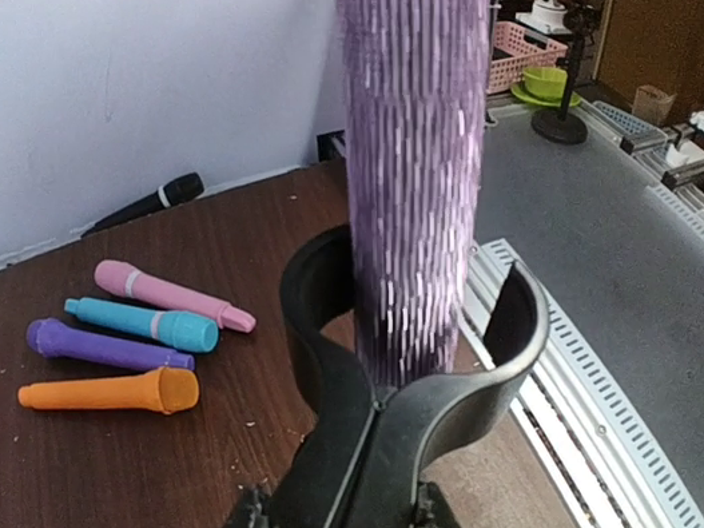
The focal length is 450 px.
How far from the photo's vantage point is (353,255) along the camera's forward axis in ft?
0.42

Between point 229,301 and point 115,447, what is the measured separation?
0.22 m

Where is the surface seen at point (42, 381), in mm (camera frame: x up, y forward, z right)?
(-145, 457, -386)

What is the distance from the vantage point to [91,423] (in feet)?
1.39

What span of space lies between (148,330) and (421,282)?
1.437ft

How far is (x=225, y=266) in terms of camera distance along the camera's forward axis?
57.6cm

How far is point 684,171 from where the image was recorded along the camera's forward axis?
0.66 metres

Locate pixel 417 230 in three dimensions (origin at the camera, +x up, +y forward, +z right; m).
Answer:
(0.008, 0.109, 0.016)

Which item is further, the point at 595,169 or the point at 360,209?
the point at 595,169

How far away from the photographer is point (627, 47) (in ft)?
7.36

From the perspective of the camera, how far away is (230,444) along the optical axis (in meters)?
0.41

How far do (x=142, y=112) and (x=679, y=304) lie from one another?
813 mm

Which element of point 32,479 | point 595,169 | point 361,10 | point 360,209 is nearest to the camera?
point 361,10

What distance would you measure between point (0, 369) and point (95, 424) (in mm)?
197

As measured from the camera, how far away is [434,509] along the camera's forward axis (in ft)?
0.26

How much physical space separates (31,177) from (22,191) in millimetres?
34

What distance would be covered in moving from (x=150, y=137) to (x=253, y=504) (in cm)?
68.3

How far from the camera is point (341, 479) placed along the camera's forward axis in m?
0.08

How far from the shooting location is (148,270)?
578 mm

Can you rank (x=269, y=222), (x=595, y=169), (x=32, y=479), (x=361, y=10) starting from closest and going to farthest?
(x=361, y=10)
(x=32, y=479)
(x=269, y=222)
(x=595, y=169)

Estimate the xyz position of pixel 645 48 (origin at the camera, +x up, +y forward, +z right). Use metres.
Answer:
(1.287, 2.098, 1.763)

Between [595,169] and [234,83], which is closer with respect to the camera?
[234,83]

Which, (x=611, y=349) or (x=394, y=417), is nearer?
(x=394, y=417)
